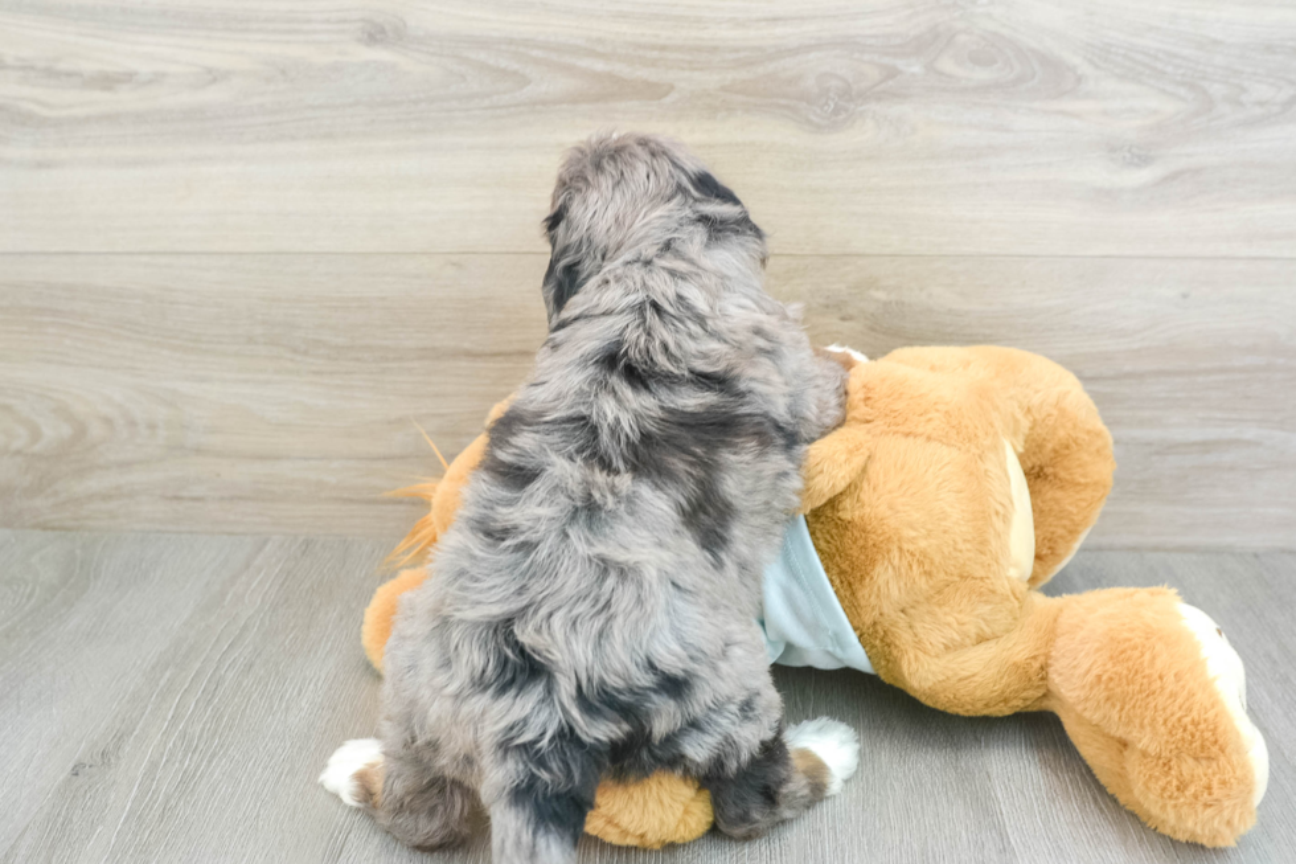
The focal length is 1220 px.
Query: Before I do anything, I need to know how wide the merle puppy at 618,537 is. Answer in millimeters. Digits only.
Result: 181
Query: At what distance from the camera does the merle puppy at 618,537 appear (millimeters)? Digits only.
Result: 467
